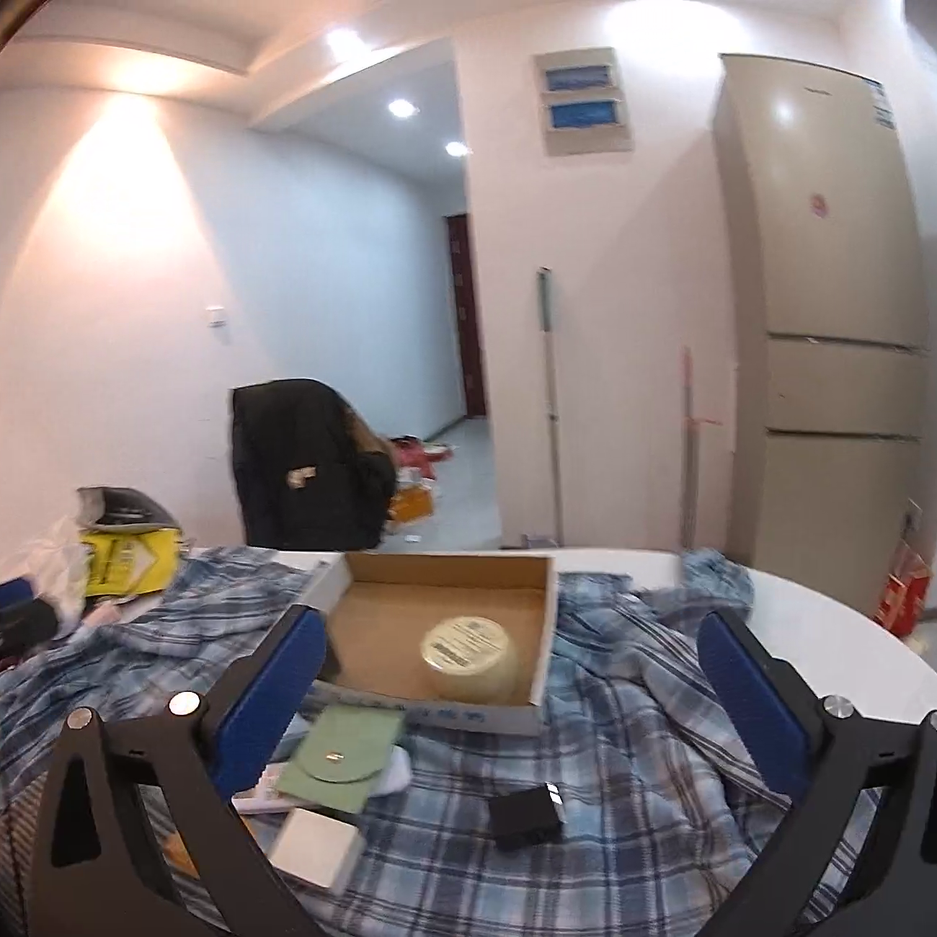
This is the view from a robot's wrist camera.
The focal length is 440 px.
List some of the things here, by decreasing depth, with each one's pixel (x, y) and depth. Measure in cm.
1. red bag: [412, 451], 287.6 cm
2. cardboard box: [411, 503], 238.7 cm
3. black jacket: [303, 481], 144.9 cm
4. cardboard box: [377, 609], 43.4 cm
5. green pouch: [347, 751], 24.3 cm
6. black box: [535, 816], 19.2 cm

